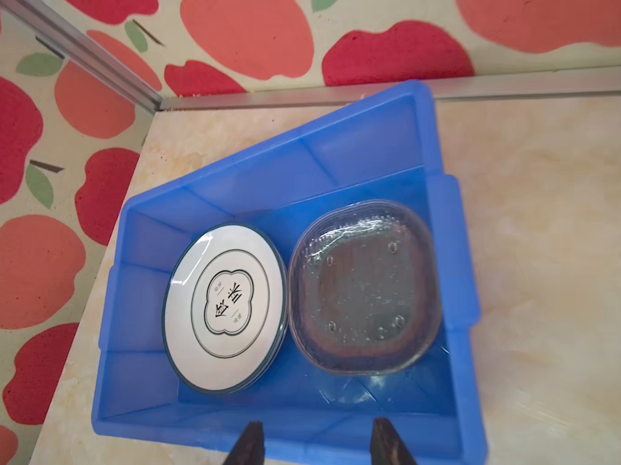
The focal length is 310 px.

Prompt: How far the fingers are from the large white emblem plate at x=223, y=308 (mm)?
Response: 297 millimeters, roughly.

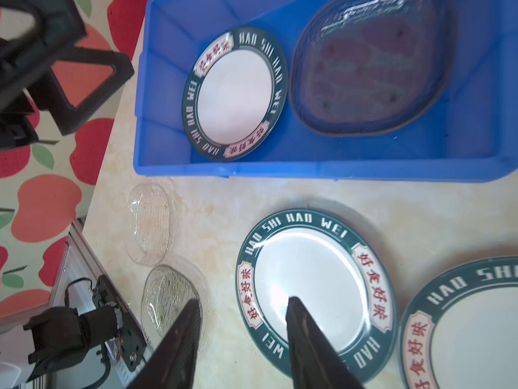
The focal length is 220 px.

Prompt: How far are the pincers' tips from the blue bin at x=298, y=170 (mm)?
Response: approx 112 millimeters

